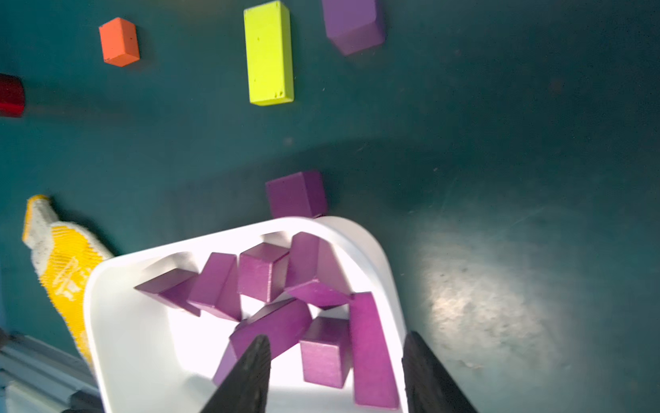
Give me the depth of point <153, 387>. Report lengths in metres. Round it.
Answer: 0.25m from the camera.
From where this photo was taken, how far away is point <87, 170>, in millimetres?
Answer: It's roughly 292mm from the lens.
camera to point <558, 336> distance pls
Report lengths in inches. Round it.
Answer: Around 6in.
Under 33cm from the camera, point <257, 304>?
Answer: Yes.
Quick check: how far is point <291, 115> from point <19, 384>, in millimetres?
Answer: Straight line: 581mm.
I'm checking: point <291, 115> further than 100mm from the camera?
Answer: Yes.
